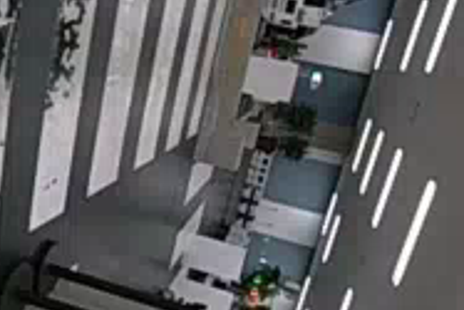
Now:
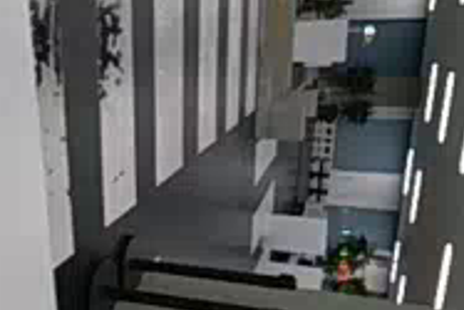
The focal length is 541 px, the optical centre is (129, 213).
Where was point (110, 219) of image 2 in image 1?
[35, 224]
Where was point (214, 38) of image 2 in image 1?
[169, 62]
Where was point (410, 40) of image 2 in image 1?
[353, 92]
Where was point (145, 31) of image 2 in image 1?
[102, 48]
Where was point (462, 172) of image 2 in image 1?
[374, 225]
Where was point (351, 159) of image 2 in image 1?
[281, 192]
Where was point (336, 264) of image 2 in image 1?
[248, 289]
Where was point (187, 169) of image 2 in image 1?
[120, 184]
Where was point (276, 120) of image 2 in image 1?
[215, 146]
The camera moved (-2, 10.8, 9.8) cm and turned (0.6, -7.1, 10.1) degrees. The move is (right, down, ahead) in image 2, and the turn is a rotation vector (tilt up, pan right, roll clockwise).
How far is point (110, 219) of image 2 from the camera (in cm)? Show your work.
Match in image 1: (35, 224)
Lens distortion: small
Without the rotation = (35, 224) rotated by (-0.6, 7.1, -10.1) degrees = (106, 240)
Shift in y = 240 - 219 = 21 px
Pixels from centre = 240 - 213 = 27 px
Depth = (focal length * move down - pixels from centre * move ahead) / shift = (541 * 10.8 - 27 * 9.8) / 21 = (5842.8 - 264.6) / 21 = 5578.2 / 21 = 265.6 cm
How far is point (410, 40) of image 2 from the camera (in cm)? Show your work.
Match in image 1: (353, 92)
Lens distortion: small
Without the rotation = (353, 92) rotated by (-0.6, 7.1, -10.1) degrees = (409, 45)
Shift in y = 45 - 40 = 5 px, too small to triangulate
Depth ~ 1325.0 cm
